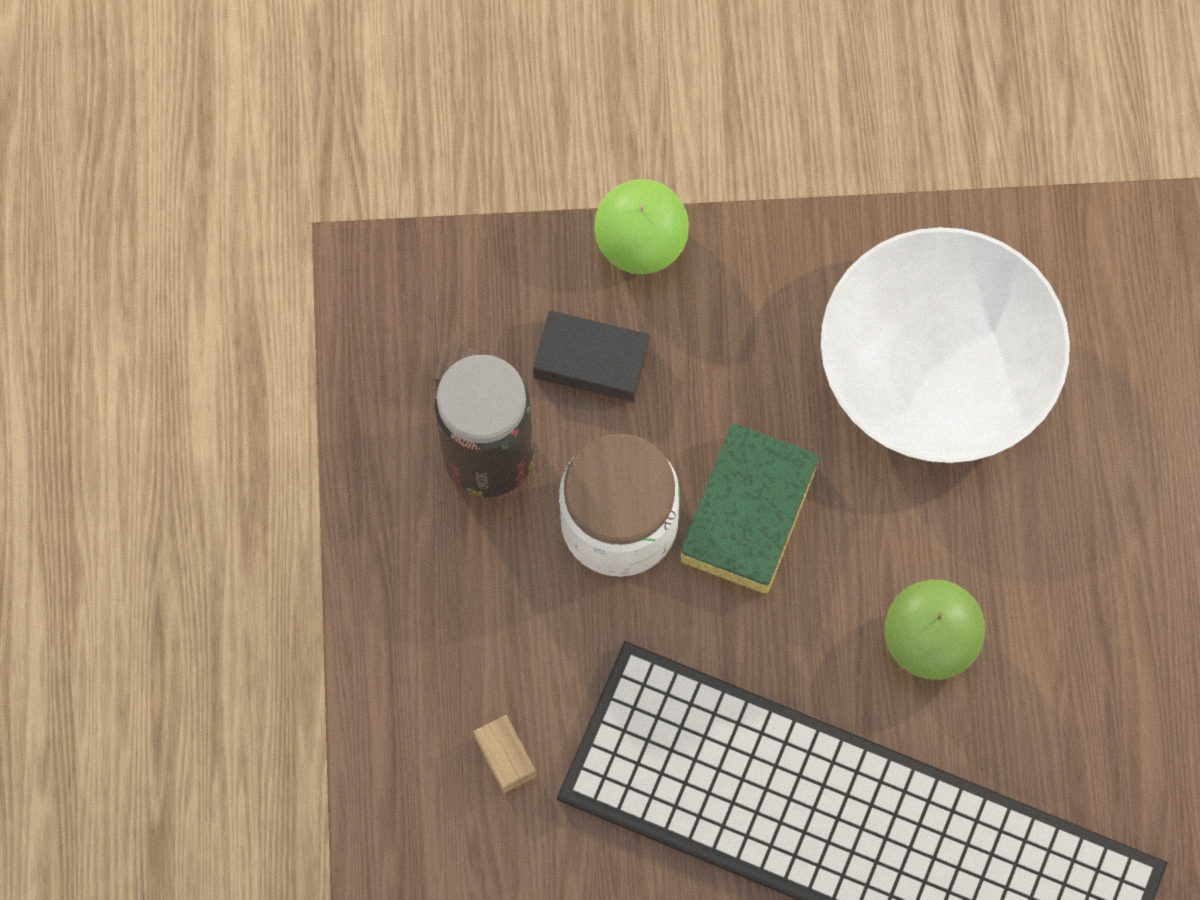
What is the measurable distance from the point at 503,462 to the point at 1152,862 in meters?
0.56

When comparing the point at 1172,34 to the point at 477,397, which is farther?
the point at 1172,34

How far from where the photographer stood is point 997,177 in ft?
11.13

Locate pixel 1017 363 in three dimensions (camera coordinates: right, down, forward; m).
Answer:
(0.322, -0.067, 2.566)

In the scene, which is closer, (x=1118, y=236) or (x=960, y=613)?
(x=960, y=613)

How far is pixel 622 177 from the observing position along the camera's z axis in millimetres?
3396

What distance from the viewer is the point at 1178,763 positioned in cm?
248.4

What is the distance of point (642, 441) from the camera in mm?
2461

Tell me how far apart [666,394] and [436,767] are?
1.117 ft

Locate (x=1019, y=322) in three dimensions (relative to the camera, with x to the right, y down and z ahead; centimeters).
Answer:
(32.4, -9.8, 256.8)

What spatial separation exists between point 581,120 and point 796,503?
0.99m

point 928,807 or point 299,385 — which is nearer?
point 928,807

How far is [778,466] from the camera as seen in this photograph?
252.3 cm

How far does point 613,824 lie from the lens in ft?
8.11

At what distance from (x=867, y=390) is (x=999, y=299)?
4.97 inches

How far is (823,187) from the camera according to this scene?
11.128 ft

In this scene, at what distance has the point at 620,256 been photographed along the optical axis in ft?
8.38
